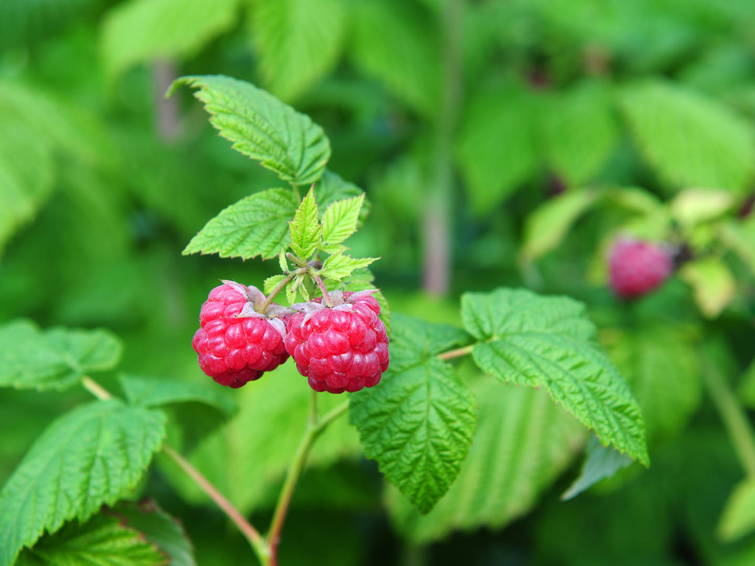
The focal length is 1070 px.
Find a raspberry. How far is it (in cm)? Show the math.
Location: (238, 336)
Opposite edges: (230, 281), (245, 383)
Apparent size = √((245 - 230)² + (383 - 281)²) = 103 px
Actual size ≈ 2.0 cm
Depth = focal length × actual size / apparent size = 1070 × 2.0 / 103 = 20.8 cm
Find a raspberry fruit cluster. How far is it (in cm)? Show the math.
Location: (294, 334)
Opposite edges: (196, 332), (387, 346)
Apparent size = √((387 - 196)² + (346 - 332)²) = 192 px
Actual size ≈ 3.6 cm
Depth = focal length × actual size / apparent size = 1070 × 3.6 / 192 = 20.1 cm
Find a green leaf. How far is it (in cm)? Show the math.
Location: (417, 413)
Opposite edges: (418, 322), (420, 510)
Apparent size = √((420 - 418)² + (510 - 322)²) = 188 px
Actual size ≈ 3.8 cm
Depth = focal length × actual size / apparent size = 1070 × 3.8 / 188 = 21.6 cm
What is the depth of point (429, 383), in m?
0.222
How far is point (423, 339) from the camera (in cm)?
23.4
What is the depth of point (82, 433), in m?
0.236
